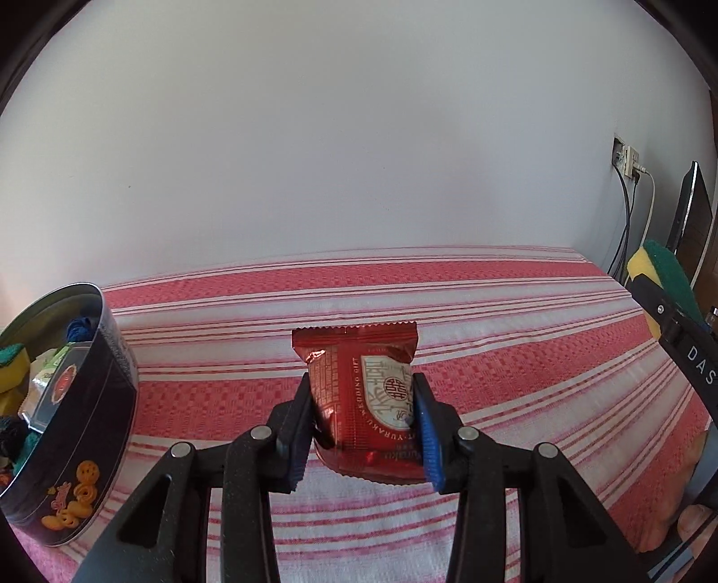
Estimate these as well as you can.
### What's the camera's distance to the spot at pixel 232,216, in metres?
0.291 m

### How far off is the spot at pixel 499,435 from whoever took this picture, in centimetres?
14.4 cm

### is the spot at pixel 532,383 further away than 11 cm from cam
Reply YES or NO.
YES

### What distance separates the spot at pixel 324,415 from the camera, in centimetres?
9.2 cm

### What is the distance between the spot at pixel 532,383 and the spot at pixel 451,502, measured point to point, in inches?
4.6 in

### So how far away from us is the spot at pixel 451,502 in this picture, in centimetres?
11.1 cm

